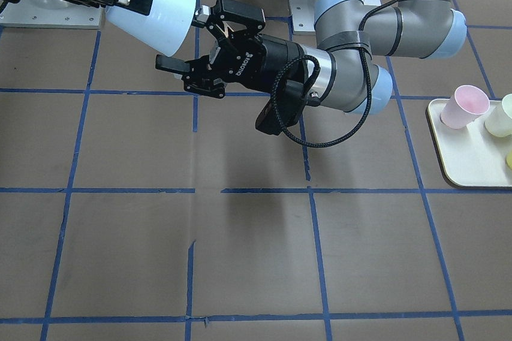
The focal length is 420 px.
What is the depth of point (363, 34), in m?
0.604
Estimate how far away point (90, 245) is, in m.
0.791
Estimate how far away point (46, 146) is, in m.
0.886
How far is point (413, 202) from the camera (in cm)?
86.3
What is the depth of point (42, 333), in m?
0.712
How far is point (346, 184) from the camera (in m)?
0.875
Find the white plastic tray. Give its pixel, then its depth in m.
(471, 157), 0.918 m
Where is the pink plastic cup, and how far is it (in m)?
(467, 102), 0.939 m
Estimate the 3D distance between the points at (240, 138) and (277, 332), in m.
0.390
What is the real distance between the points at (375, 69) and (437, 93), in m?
0.508
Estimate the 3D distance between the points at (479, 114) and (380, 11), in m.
0.474
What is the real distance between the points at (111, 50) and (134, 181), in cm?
35.7
